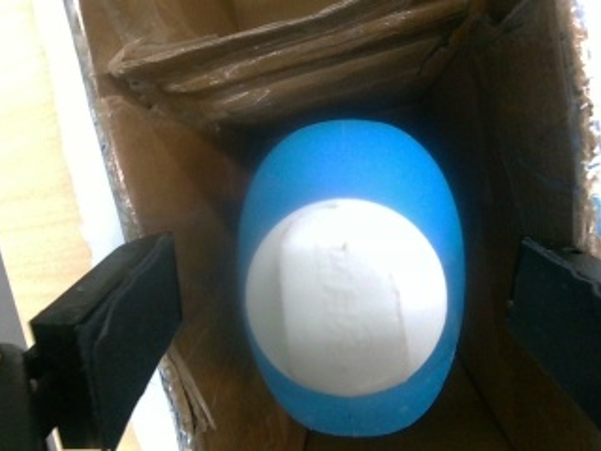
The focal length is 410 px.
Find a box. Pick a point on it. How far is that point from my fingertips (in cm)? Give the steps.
Where the fingertips would meet: at (337, 252), depth ≈ 11.4 cm
Box: at (496, 111), depth ≈ 11.4 cm
Ahead = object depth - fingertip depth = 11.4 - 11.4 = 0.0 cm
Right of the fingertips ≈ 4.5 cm
Down from the fingertips ≈ -4.0 cm
Straight-line distance = sqrt(ahead^2 + right^2 + down^2) = sqrt(0.0^2 + 4.5^2 + (-4.0)^2) = 6.0 cm
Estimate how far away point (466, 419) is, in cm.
17.7
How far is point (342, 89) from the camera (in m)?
0.162
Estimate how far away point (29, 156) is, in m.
0.296
